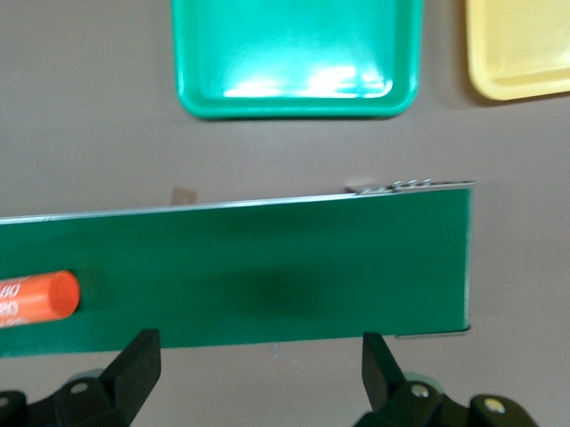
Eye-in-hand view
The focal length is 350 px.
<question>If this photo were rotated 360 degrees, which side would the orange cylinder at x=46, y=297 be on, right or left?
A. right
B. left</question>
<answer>B</answer>
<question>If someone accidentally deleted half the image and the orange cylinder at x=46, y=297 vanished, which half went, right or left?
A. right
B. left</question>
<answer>B</answer>
